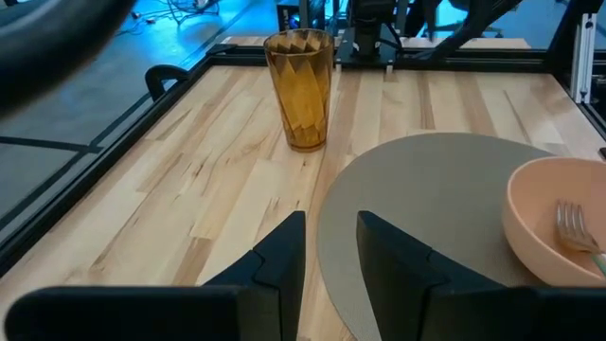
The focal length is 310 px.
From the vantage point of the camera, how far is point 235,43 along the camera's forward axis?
80.6cm

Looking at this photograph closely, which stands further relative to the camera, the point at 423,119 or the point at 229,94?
the point at 229,94

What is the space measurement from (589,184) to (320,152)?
1.027 ft

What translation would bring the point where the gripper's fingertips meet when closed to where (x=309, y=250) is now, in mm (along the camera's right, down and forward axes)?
(-6, 67, 233)

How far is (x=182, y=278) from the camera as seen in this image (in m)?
0.326

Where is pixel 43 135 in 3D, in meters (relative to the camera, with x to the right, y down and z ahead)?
(-1.918, -0.275, 2.220)

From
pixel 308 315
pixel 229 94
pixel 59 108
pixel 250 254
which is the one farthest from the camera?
pixel 59 108

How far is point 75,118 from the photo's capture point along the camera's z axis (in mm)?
2373

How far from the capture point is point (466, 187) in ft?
1.291

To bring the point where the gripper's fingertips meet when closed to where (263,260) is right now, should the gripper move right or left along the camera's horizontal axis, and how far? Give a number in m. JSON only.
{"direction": "left", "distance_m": 0.019}

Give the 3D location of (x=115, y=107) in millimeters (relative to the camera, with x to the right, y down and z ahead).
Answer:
(-1535, -533, 2456)

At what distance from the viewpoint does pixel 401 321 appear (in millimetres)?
71

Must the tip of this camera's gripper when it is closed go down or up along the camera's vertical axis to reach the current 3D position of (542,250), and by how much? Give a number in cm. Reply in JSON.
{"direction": "down", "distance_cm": 4.3}

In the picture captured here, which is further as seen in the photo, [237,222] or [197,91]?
[197,91]

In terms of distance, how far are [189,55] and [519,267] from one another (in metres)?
3.399

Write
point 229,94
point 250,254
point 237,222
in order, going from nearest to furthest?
point 250,254 < point 237,222 < point 229,94

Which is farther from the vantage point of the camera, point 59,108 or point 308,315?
point 59,108

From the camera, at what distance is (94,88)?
8.958ft

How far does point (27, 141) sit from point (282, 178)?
8.649ft

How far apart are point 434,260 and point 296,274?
34 mm

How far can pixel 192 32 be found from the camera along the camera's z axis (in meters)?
3.618

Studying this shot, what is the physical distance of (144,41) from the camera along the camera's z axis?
3.556 metres

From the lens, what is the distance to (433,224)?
0.355 metres

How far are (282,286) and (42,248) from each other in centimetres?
44.7

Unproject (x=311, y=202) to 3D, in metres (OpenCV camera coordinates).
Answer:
(0.008, 0.037, 0.395)

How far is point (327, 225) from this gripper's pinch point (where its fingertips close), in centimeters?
25.9

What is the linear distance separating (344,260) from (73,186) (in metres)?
0.391
